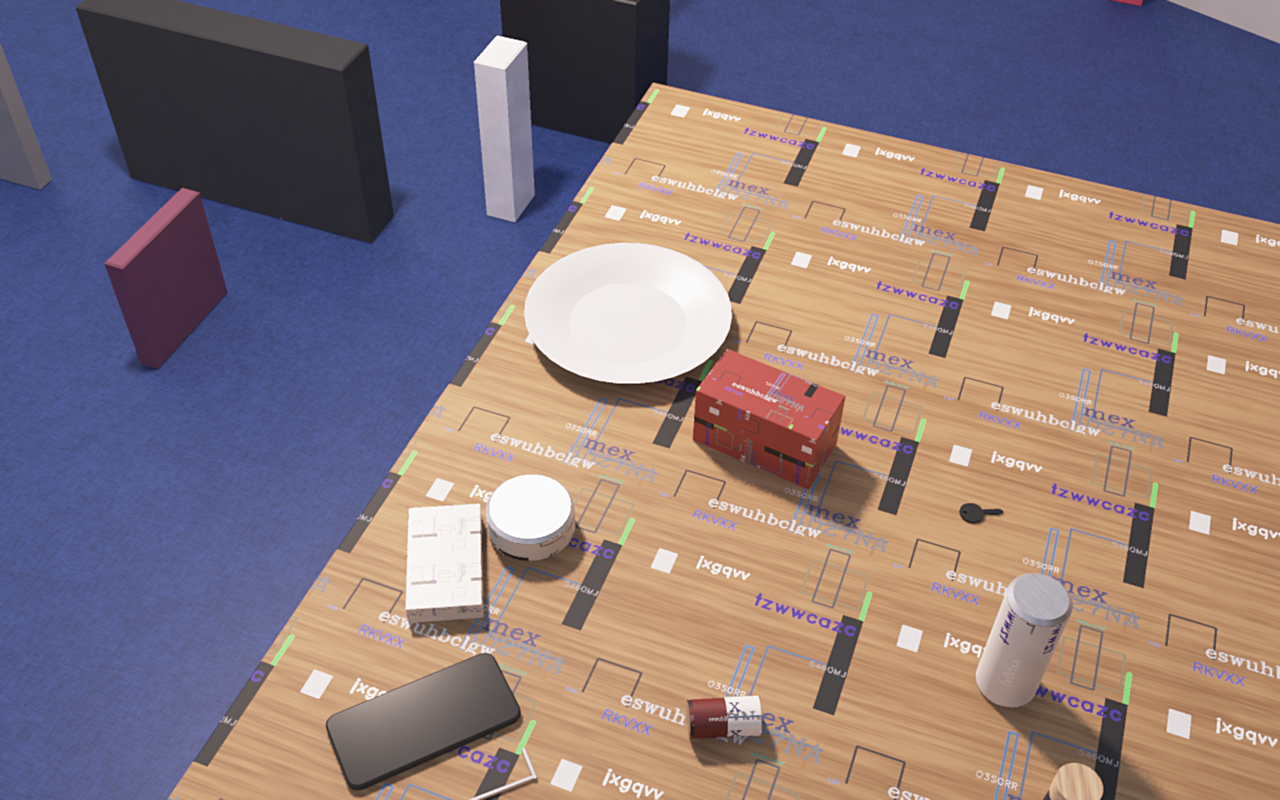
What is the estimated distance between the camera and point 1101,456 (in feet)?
4.434

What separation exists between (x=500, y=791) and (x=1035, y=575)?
478 millimetres

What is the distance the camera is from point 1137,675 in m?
1.171

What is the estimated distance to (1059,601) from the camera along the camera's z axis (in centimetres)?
106.2

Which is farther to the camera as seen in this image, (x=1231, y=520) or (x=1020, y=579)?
(x=1231, y=520)

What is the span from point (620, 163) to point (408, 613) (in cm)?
73.3

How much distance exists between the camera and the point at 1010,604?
1.064 m

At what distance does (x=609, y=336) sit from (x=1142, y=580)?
23.89 inches

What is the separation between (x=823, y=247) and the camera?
5.173 feet

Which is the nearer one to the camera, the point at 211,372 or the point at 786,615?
the point at 786,615

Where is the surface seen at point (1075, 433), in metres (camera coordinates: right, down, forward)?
(0.459, 0.035, 1.373)

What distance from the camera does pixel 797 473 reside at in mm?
1305

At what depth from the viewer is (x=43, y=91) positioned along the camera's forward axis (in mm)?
3390

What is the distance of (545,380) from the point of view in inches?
55.64

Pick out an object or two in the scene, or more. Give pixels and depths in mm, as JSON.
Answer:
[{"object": "box", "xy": [767, 418], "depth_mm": 1277}, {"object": "phone", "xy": [421, 720], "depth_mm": 1118}]

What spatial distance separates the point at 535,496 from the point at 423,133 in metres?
2.219

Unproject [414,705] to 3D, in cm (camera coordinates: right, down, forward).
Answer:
(-19.5, 26.4, 112.8)

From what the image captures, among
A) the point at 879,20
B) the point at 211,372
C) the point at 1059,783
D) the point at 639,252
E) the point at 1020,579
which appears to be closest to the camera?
the point at 1059,783
